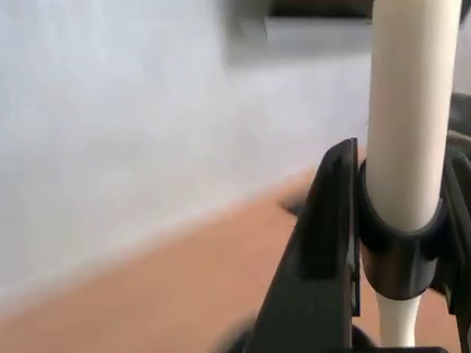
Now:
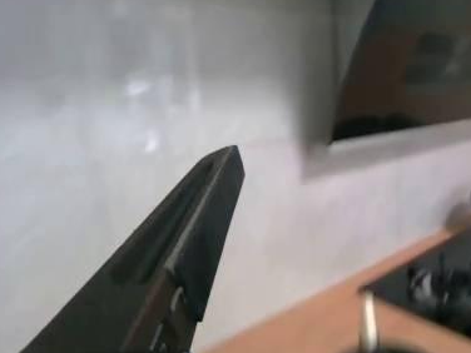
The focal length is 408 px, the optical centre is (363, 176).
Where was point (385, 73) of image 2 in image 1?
out of view
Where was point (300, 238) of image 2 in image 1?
[215, 142]
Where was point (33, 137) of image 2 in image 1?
out of view
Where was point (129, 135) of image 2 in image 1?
out of view
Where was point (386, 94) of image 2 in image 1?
out of view
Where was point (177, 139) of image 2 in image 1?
out of view
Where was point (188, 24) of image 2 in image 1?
out of view
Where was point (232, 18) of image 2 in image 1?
out of view
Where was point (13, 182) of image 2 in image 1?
out of view
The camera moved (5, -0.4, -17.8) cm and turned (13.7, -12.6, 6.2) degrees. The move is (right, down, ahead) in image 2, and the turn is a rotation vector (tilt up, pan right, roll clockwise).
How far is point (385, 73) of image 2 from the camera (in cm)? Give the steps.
Match in image 1: out of view, so can't triangulate
Estimated depth ≈ 83.7 cm
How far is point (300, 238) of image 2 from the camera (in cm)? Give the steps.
Match in image 1: (215, 142)
Lens distortion: small
Without the rotation = (215, 142) rotated by (-13.7, 12.6, -6.2) degrees = (312, 250)
Parallax in x = 312 − 300 = 12 px
Pixels from centre = 312 − 363 = -51 px
Depth = (focal length × move right − pixels from centre × move ahead) / parallax = (408 × 5 − (-51) × (-17.8)) / 12 = (2040 − 907.8) / 12 = 1132.2 / 12 = 94.4 cm
